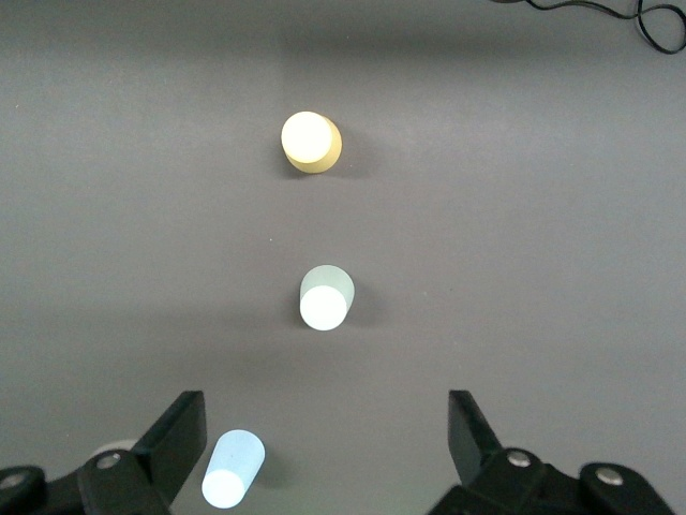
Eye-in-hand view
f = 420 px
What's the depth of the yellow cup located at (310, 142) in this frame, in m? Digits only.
0.462

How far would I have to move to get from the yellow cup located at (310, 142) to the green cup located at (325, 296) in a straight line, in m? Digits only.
0.181

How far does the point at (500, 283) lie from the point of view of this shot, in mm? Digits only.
578

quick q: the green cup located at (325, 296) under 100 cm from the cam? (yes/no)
yes

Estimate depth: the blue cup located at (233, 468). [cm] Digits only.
54.6

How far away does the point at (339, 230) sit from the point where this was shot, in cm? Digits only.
56.9

